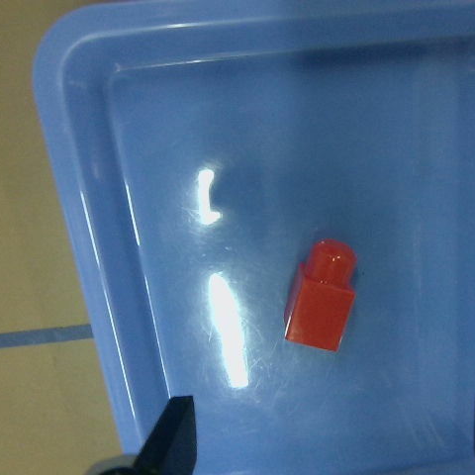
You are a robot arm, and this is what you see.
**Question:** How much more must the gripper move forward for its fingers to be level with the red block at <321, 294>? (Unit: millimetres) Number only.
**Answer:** 92

